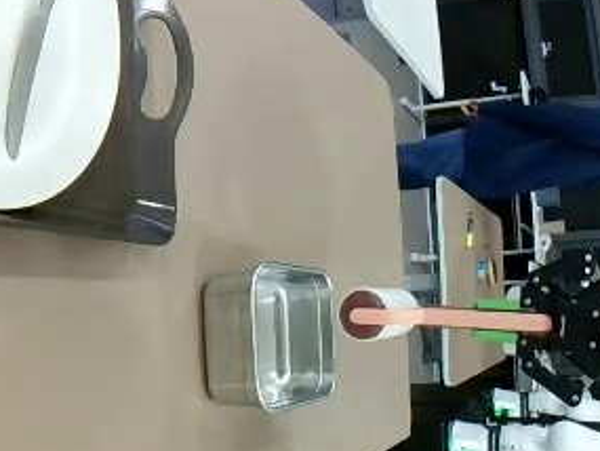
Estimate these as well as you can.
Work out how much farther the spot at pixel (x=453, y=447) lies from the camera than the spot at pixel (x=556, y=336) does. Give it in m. 1.49 meters
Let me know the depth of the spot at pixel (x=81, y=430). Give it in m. 0.48 meters
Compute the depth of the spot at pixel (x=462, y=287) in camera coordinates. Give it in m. 2.26 meters
